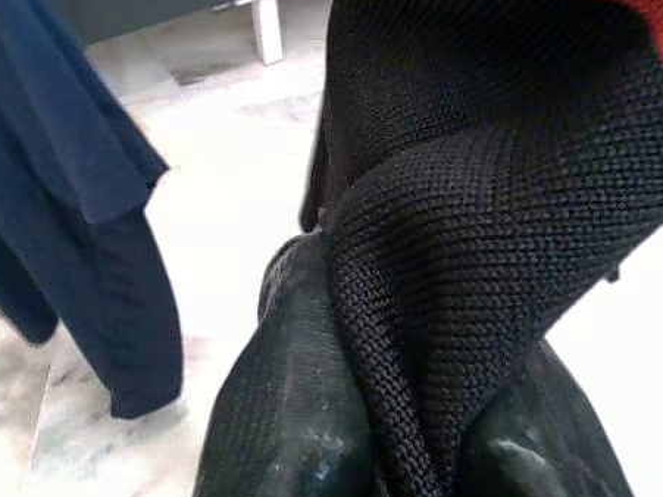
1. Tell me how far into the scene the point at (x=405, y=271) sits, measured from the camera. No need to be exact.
Roughly 6 centimeters.
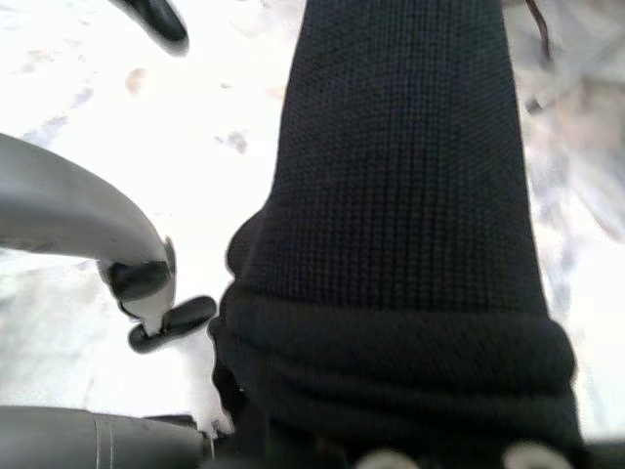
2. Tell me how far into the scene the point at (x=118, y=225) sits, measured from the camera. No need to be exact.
Roughly 40 centimeters.
